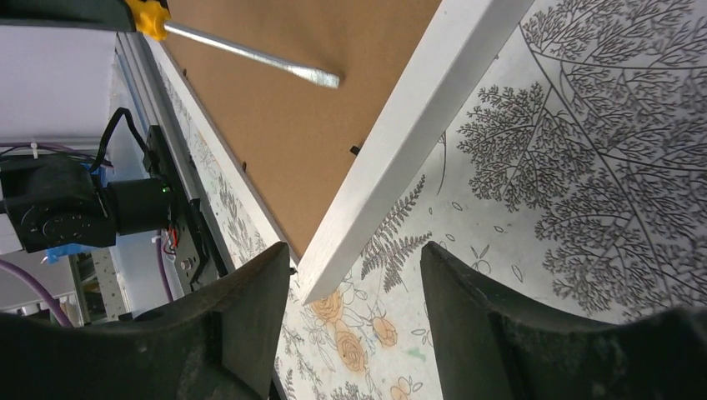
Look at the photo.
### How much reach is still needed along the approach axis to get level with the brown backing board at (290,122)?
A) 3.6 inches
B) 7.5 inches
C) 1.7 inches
A

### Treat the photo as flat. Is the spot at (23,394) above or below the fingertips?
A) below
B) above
A

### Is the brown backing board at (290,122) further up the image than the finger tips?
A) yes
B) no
A

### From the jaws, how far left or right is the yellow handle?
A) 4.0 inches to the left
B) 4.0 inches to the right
A

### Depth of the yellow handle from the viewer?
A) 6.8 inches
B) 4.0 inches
A

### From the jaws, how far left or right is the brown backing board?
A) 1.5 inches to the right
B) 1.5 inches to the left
B

